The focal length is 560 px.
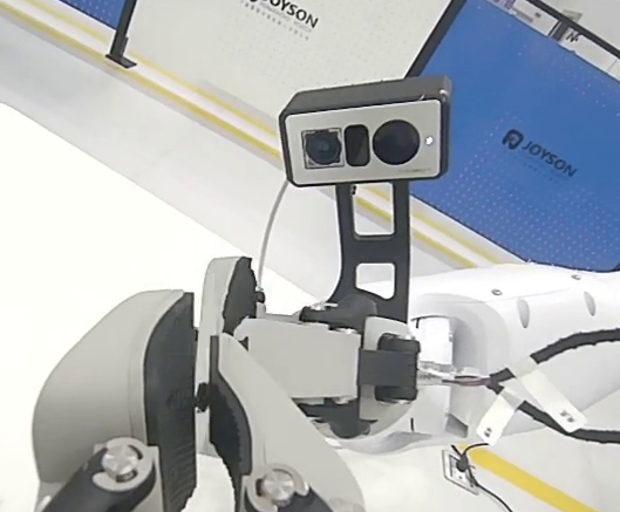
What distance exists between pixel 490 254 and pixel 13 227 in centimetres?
324.5

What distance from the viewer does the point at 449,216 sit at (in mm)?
3371

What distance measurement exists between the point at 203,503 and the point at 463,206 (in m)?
3.145

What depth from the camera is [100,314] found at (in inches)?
17.25

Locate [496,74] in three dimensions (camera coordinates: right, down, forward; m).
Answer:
(0.881, -0.859, 3.030)

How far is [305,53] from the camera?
305.2 cm

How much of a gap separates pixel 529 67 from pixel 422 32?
1.746 feet

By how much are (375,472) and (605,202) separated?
3156 millimetres

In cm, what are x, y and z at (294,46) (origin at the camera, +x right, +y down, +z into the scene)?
(-8.8, -104.9, 304.3)

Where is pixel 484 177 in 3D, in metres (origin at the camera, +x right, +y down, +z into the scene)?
(0.911, -0.401, 3.258)

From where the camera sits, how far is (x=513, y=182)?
325.3cm

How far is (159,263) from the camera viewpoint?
0.543 metres

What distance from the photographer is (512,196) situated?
129.45 inches

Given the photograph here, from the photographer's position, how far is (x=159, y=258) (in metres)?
0.549

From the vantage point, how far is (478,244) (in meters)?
3.433

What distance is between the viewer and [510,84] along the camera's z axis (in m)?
3.042
